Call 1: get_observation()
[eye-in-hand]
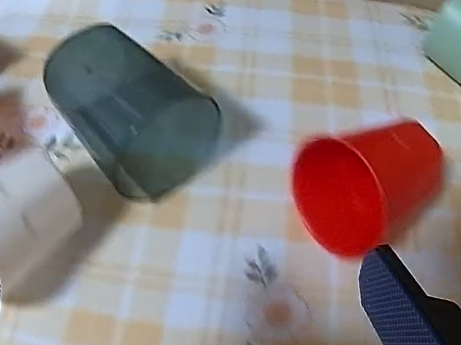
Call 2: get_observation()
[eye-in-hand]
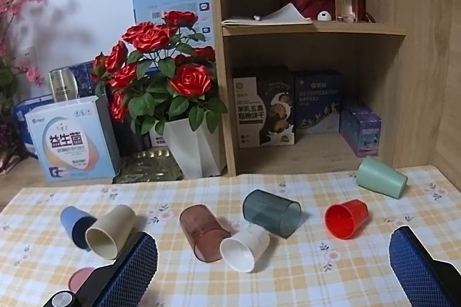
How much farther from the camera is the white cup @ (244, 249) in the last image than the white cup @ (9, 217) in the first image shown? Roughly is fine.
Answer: 28 cm
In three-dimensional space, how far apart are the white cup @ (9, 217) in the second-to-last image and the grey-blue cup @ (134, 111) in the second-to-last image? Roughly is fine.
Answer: 8 cm
